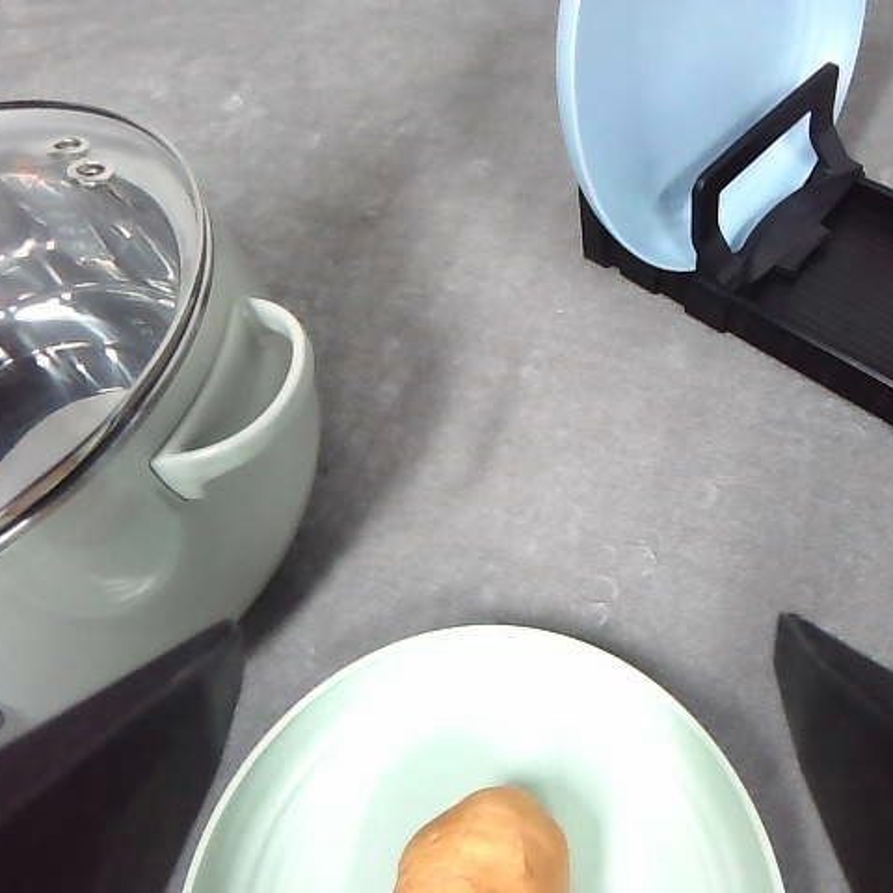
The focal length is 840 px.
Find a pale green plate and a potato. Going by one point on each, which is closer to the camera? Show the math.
Pale green plate: pixel (445, 715), depth ≈ 32.9 cm
Potato: pixel (495, 845), depth ≈ 25.6 cm
Comparison: 25.6 < 32.9
Closer: potato
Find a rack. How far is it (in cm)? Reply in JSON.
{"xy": [858, 293], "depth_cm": 41.5}
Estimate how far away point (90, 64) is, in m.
0.638
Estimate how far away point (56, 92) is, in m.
0.624
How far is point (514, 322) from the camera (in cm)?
44.2
